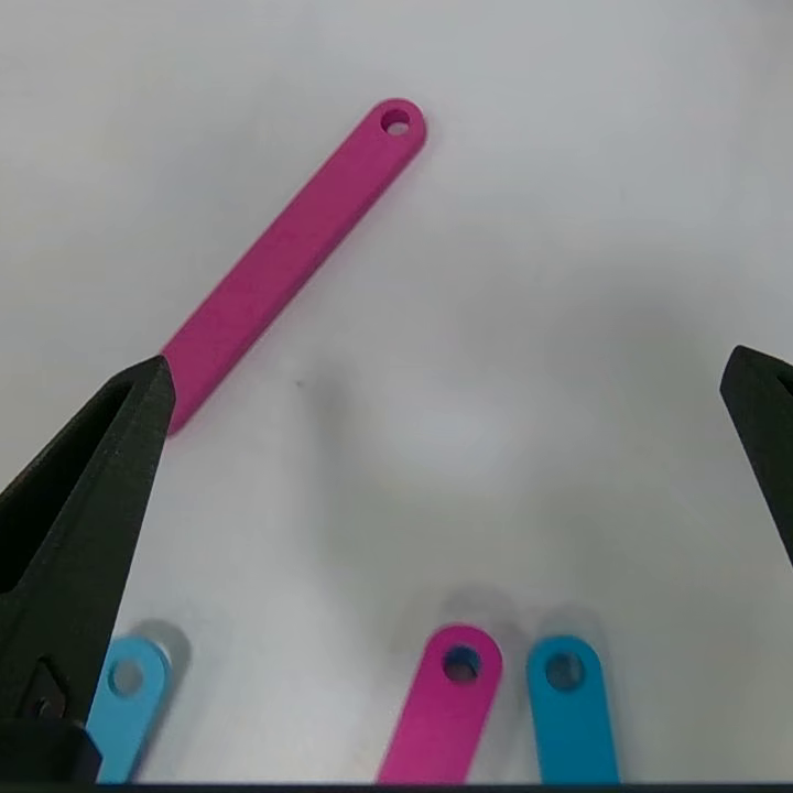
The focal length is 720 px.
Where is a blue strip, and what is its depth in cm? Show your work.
Location: (576, 752)
Endpoints: (533, 718), (607, 706)
Span in pixels = sqrt((607 - 533)**2 + (718 - 706)**2) = 75 px
Physical span ~ 1.8 cm
Distance from the camera = focal length * physical span / span in pixels = 720 * 1.8 / 75 = 17.3 cm
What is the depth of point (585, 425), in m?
0.194
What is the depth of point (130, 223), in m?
0.225
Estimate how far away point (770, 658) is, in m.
0.175
